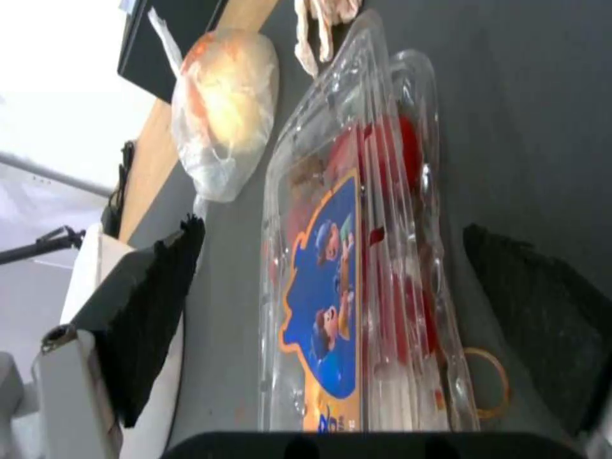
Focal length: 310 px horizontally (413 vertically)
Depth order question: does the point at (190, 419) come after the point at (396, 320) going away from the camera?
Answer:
yes
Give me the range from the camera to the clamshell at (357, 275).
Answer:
0.128 metres
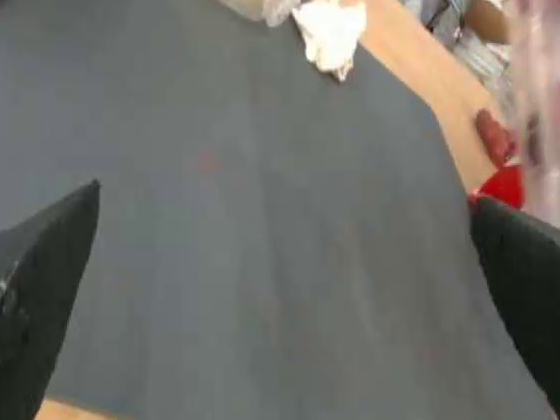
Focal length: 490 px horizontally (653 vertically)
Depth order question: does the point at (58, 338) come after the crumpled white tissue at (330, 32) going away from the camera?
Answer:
no
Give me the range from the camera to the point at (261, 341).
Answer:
0.229 metres
